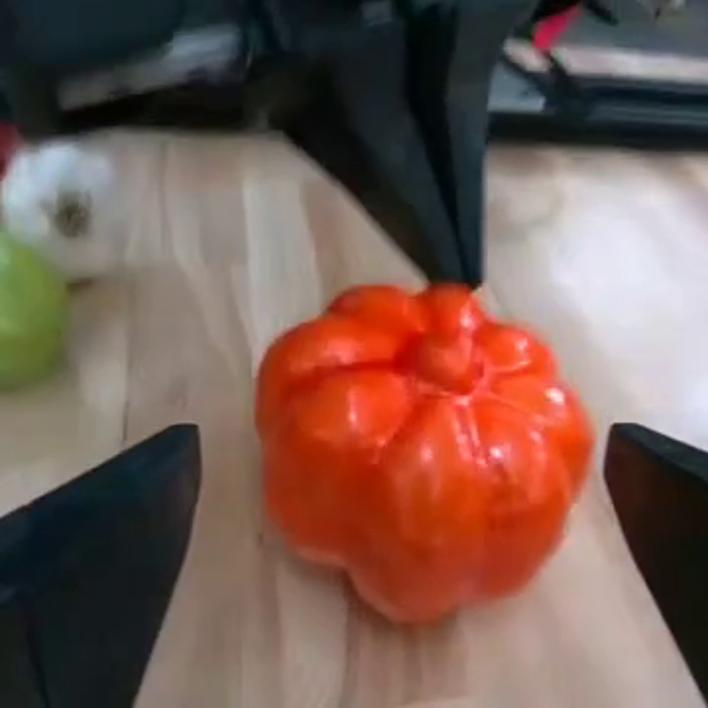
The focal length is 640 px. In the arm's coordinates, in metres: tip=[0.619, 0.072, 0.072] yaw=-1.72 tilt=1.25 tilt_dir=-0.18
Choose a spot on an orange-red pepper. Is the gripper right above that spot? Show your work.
Orange-red pepper: at (419, 443)
Going straight down, the gripper lands at: (397, 551)
Gap right in the picture ≈ 0.003 m
Gap up in the picture ≈ 0.015 m
Picture right, in the arm's axes = (cos(yaw), sin(yaw)) = (cos(-1.72), sin(-1.72)) = (-0.149, -0.989)
Picture up, in the arm's axes = (-sin(yaw), cos(yaw)) = (0.989, -0.149)
Move = gap right * picture right + gap up * picture up = 0.003 * (-0.149, -0.989) + 0.015 * (0.989, -0.149) = (0.014, -0.005) m
Target = tip + move = (0.619, 0.072) + (0.014, -0.005) = (0.633, 0.067) m
Length of the move = sqrt(0.014^2 + (-0.005)^2) = 0.015 m
Lined up (within 0.02 m)? 0.015 < 0.02, so yes
